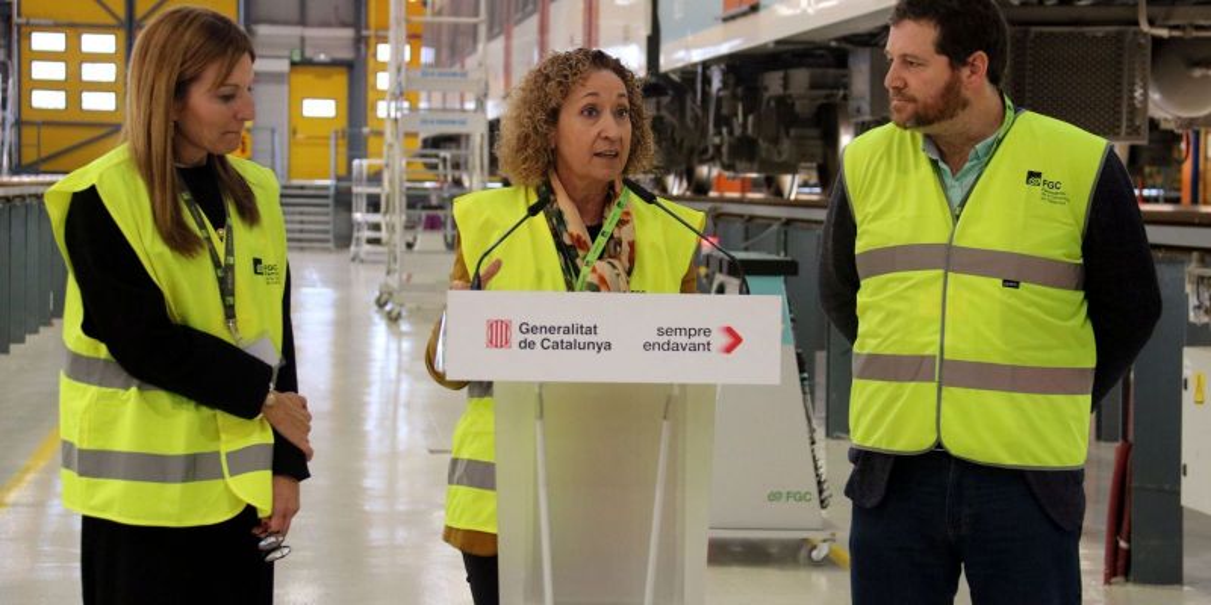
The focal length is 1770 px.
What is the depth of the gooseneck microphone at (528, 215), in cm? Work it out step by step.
Edge pixels: (547, 187), (470, 288)
Real size across the view: about 19.9 cm
Size in the image = sqrt((547 - 470)^2 + (288 - 187)^2) = 127 px
Depth = focal length * real size / size in the image = 1770 * 19.9 / 127 = 277.3 cm
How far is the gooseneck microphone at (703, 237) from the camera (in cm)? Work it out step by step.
Edge pixels: (626, 177), (750, 292)
Real size across the view: about 27.3 cm
Size in the image = sqrt((750 - 626)^2 + (292 - 177)^2) = 169 px
Depth = focal length * real size / size in the image = 1770 * 27.3 / 169 = 285.9 cm
